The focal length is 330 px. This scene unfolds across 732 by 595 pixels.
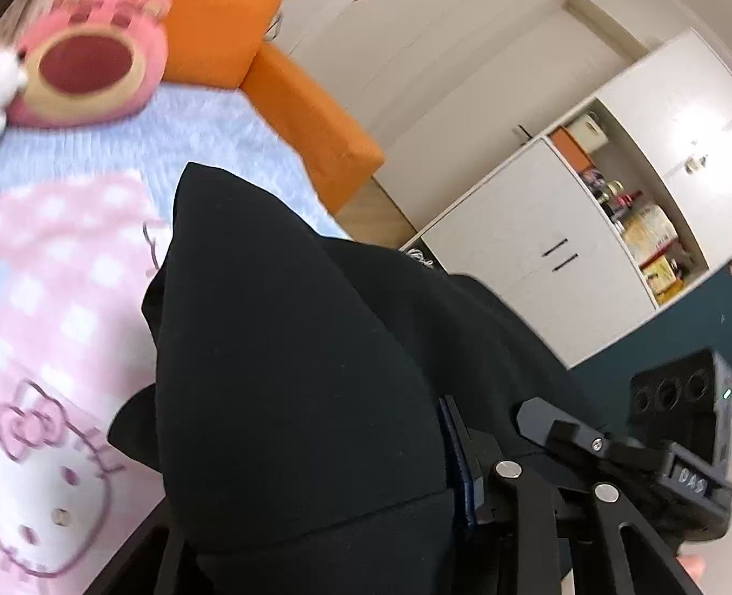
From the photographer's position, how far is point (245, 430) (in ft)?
0.200

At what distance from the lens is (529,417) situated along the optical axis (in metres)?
0.123

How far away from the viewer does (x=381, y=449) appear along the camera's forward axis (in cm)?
7.1

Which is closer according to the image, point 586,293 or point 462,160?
point 586,293

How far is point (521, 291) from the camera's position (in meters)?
1.419

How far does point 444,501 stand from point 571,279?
151.8cm

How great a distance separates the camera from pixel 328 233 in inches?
22.84

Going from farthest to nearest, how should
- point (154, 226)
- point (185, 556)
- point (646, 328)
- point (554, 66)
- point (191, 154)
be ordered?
1. point (554, 66)
2. point (646, 328)
3. point (191, 154)
4. point (154, 226)
5. point (185, 556)

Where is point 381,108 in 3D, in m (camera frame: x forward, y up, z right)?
(1.844, 1.187, 0.075)

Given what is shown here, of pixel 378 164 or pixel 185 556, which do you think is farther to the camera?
pixel 378 164

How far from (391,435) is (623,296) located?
1.576 meters

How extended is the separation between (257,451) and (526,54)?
240.0 cm

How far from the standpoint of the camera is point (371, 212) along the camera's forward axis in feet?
6.233

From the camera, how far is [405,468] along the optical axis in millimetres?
70

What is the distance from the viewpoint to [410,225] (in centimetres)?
216.2

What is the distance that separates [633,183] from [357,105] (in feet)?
5.219

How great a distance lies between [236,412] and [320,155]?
664 mm

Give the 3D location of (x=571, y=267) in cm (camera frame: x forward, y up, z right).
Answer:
(127.4, 15.1, 91.1)

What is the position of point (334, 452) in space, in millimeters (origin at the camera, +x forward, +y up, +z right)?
(65, -33, -7)

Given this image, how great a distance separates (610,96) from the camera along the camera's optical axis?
3.238ft

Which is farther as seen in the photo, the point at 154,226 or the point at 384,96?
the point at 384,96

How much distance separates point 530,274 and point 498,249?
187 mm

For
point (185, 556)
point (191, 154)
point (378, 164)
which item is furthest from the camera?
point (378, 164)
